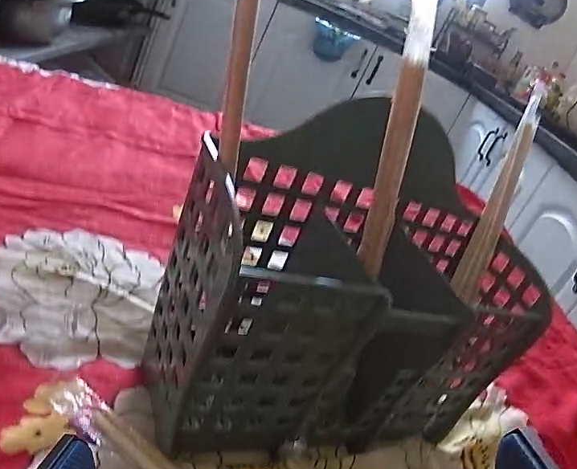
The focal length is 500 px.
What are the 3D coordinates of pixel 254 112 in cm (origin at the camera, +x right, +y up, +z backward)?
(-13.5, 49.0, -194.6)

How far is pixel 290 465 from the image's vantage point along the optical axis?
20.6 centimetres

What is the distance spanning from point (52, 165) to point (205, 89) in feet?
5.46

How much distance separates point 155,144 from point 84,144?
0.240 feet

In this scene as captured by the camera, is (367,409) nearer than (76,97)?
Yes

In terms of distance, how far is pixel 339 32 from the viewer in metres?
1.68

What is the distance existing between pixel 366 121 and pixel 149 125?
0.32 meters

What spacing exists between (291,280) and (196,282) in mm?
42

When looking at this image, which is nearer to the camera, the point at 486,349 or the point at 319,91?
the point at 486,349

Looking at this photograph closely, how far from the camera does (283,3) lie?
5.660 ft

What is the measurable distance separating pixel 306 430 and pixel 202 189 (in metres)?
0.11

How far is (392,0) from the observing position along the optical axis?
215.4 centimetres

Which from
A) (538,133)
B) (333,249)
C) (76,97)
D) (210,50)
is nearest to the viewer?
(333,249)

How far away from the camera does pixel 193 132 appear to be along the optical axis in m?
0.50

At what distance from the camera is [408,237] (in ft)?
0.79

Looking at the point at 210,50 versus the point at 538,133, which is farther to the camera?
the point at 210,50

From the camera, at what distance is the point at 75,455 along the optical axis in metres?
0.09

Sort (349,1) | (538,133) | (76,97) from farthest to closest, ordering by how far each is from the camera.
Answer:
(349,1)
(538,133)
(76,97)

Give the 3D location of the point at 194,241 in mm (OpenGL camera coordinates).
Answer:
(-35, -2, -186)

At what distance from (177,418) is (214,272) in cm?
6.3

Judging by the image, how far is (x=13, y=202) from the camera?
286 mm

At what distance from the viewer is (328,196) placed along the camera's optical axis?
22.9 cm

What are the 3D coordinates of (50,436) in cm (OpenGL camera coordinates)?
(-9.8, -7.9, -17.3)
